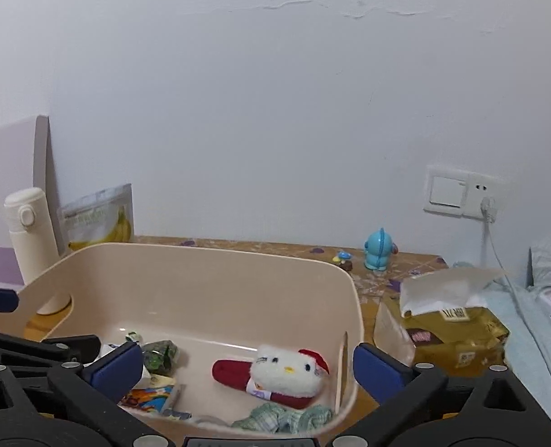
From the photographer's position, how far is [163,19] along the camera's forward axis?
1.766ft

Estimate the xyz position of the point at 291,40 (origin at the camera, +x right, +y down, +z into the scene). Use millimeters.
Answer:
(33, -329, 542)

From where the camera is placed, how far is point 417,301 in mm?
326

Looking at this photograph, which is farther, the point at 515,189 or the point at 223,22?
the point at 515,189

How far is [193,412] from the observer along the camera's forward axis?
0.275 metres

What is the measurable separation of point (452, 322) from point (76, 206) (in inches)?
19.51

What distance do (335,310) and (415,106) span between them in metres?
0.438

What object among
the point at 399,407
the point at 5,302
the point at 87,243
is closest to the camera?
the point at 399,407

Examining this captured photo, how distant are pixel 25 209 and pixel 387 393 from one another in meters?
0.443

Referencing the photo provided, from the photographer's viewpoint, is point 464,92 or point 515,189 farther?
point 515,189

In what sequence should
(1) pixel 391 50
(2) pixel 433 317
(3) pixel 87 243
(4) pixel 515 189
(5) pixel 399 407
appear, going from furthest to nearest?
(4) pixel 515 189 → (1) pixel 391 50 → (3) pixel 87 243 → (2) pixel 433 317 → (5) pixel 399 407

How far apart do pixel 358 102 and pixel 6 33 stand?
84.4 centimetres

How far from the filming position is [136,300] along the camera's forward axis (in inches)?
14.59

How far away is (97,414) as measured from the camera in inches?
2.25

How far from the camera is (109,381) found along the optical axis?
0.297 feet

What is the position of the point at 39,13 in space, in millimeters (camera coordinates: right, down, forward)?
(-522, -516, 526)

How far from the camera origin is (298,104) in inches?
22.85

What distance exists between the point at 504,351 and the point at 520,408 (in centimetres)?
38.0

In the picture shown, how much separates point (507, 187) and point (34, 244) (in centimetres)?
84.1

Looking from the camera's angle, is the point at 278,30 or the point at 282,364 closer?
the point at 282,364

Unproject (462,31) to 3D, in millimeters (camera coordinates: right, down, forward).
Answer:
(356, -376, 496)

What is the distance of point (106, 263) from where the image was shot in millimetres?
356

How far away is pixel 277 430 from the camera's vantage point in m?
0.242
